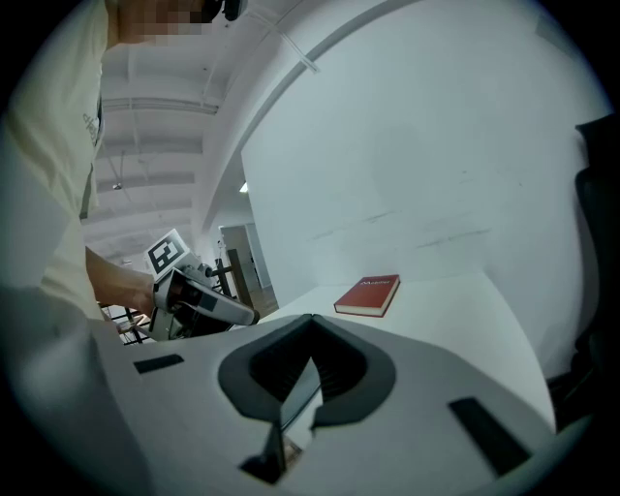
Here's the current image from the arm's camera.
The photo places pixel (261, 180) at a depth of 1.04 metres.
The estimated distance from pixel (389, 148) to pixel (421, 323) is 0.58 metres.
The camera's distance to pixel (421, 323) comes out to 0.27 metres.
From where the picture was taken, pixel (362, 189) is about 0.56 metres away.
As far as I can tell, pixel (420, 155) is 0.39 metres from the camera.
Checking pixel (185, 199) against pixel (389, 148), the one with less depth is pixel (389, 148).
A string stretched from pixel (261, 180) to pixel (185, 199) would measure 4.43 metres.
The estimated depth of pixel (207, 163) from the camera is 1.92 metres.
